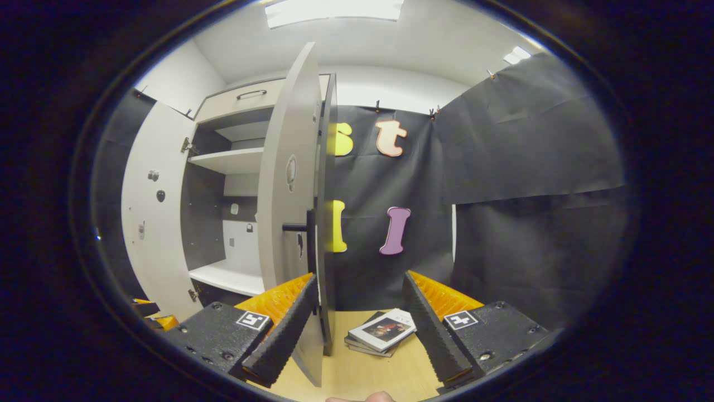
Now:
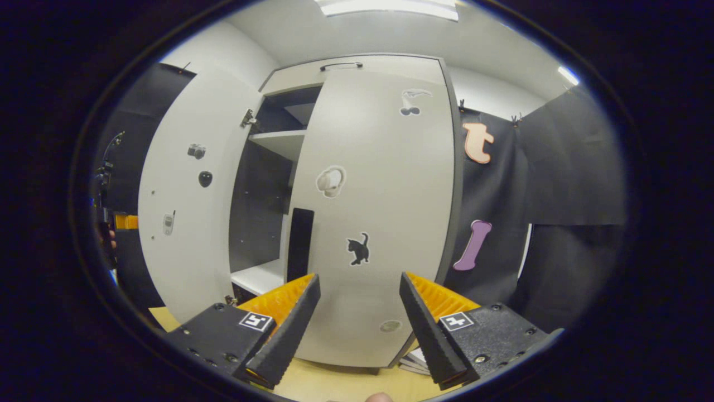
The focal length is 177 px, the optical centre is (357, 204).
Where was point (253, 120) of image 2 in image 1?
[190, 146]
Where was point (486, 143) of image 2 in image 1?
[398, 137]
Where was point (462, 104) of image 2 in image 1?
[377, 104]
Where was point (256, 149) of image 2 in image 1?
[194, 169]
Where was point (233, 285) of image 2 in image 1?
[193, 280]
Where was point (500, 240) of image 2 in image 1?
[425, 224]
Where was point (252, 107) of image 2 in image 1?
[188, 135]
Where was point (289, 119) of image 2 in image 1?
[220, 139]
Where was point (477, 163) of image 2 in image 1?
[389, 156]
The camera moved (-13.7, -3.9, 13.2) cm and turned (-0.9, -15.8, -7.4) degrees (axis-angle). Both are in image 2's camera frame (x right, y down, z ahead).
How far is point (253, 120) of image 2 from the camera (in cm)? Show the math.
In image 1: (190, 146)
Lens distortion: too large to triangulate
Depth ≈ 40.4 cm
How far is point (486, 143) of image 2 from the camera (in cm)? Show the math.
In image 1: (398, 137)
Lens distortion: too large to triangulate
Depth ≈ 70.4 cm
